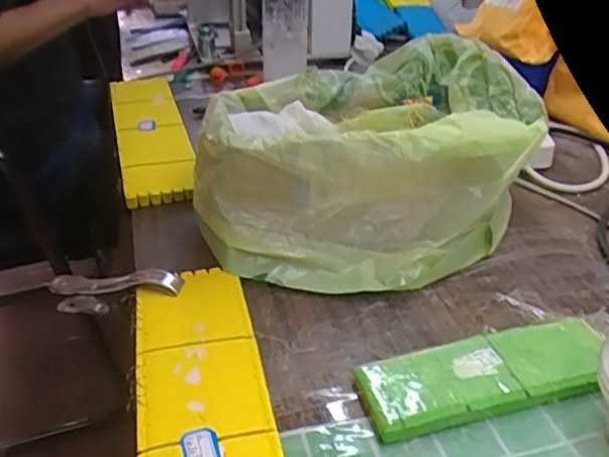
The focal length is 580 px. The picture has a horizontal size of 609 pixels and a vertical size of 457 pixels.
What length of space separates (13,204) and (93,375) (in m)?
0.731

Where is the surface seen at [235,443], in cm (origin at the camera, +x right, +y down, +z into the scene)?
(-4.0, 12.4, 33.6)

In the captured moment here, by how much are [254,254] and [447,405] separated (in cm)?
19.8

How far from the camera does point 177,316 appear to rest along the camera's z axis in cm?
42.5

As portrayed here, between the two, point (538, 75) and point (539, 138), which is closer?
point (539, 138)

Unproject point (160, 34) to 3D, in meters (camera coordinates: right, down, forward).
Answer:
(-0.289, -0.386, 1.166)

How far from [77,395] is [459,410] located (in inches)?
56.87

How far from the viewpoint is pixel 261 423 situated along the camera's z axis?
348 millimetres

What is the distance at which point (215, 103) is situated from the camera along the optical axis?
1.704 feet

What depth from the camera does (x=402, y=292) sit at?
469 millimetres

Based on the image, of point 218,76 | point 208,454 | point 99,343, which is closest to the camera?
point 208,454

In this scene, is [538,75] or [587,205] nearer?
[587,205]

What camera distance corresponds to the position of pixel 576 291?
0.475m

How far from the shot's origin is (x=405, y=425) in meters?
0.353

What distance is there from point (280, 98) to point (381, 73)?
0.123m

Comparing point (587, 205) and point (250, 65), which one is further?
point (250, 65)

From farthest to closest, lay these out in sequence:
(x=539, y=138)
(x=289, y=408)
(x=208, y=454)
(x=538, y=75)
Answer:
1. (x=538, y=75)
2. (x=539, y=138)
3. (x=289, y=408)
4. (x=208, y=454)

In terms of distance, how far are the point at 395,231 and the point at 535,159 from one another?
0.234 metres

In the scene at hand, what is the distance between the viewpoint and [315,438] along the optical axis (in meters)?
0.356

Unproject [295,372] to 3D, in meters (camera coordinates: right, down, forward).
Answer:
(-0.006, 0.099, 0.401)

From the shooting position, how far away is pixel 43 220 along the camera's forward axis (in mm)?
1004

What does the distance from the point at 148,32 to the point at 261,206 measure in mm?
815

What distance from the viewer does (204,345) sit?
1.328 ft
